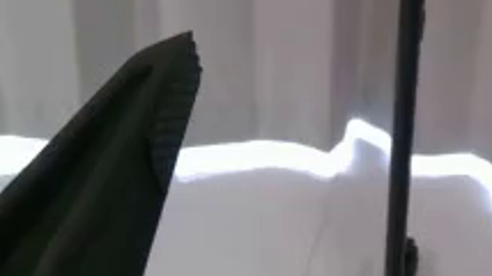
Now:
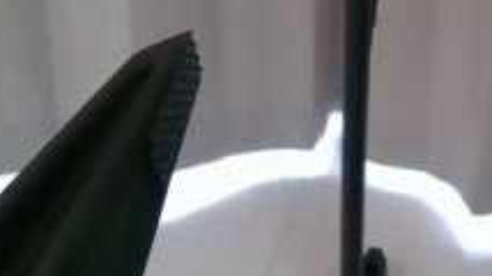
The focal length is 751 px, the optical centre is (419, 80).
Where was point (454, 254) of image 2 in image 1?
[479, 243]
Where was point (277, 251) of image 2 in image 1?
[317, 240]
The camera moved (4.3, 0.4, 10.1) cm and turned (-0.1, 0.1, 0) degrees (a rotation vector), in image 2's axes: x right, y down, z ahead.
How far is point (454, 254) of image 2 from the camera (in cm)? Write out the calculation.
Same point in image 1: (479, 243)
Lens distortion: small
Without the rotation = (479, 243) rotated by (0.1, -0.1, 0) degrees = (478, 242)
Parallax in x = 478 − 454 = 24 px
Pixels from centre = 478 − 419 = 59 px
Depth = (focal length × move right − pixels from centre × move ahead) ÷ parallax = (751 × 4.3 − 59 × 10.1) ÷ 24 = (3229.3 − 595.9) ÷ 24 = 2633.4 ÷ 24 = 109.7 cm
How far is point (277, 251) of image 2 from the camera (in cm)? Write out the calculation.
Same point in image 1: (317, 240)
Lens distortion: small
Without the rotation = (317, 240) rotated by (0.1, -0.1, 0) degrees = (316, 239)
Parallax in x = 316 − 277 = 39 px
Pixels from centre = 316 − 419 = -103 px
Depth = (focal length × move right − pixels from centre × move ahead) ÷ parallax = (751 × 4.3 − (-103) × 10.1) ÷ 39 = (3229.3 − (-1040.3)) ÷ 39 = 4269.6 ÷ 39 = 109.5 cm
